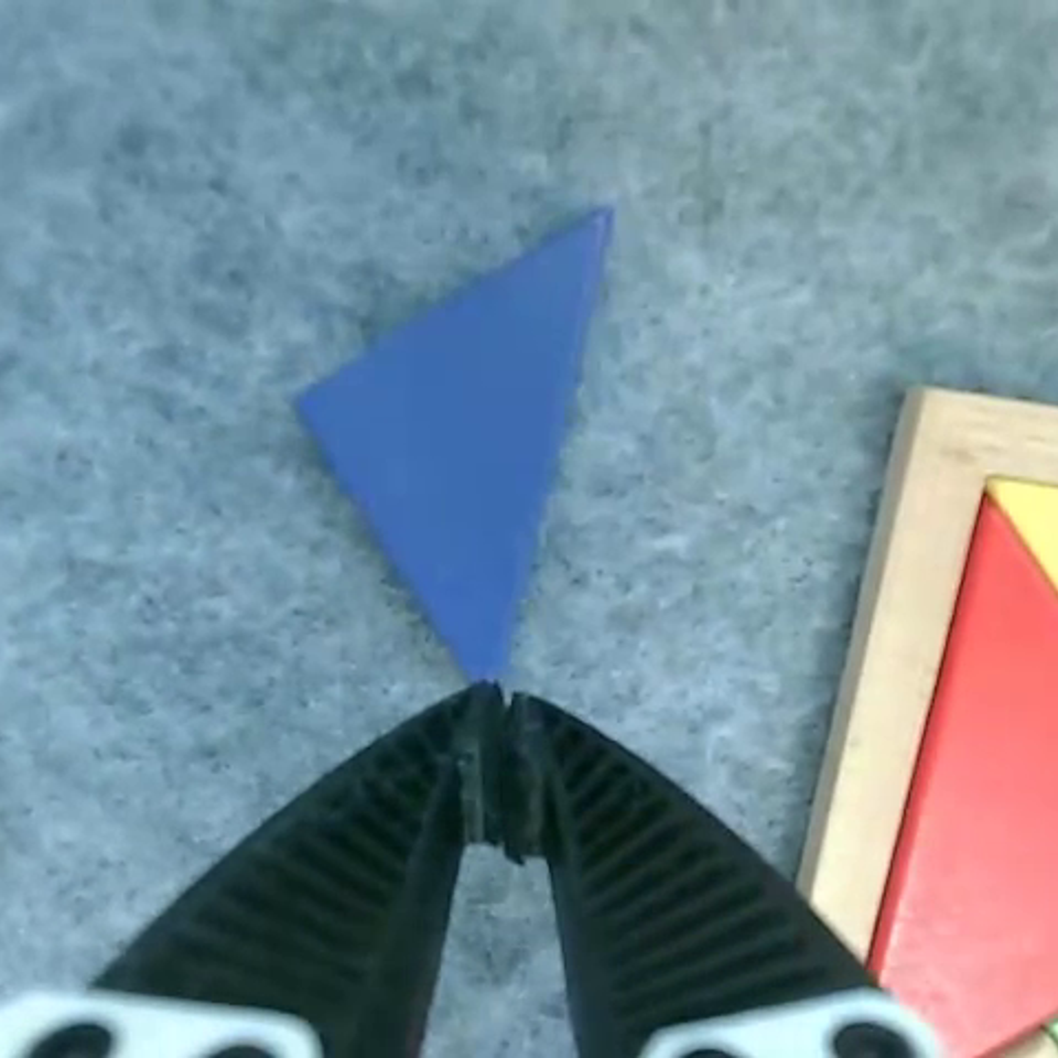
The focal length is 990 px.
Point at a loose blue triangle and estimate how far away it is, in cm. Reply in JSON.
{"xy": [463, 430], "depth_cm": 13.2}
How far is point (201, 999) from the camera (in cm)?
7.7
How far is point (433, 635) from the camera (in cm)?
14.2
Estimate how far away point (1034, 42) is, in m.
0.123
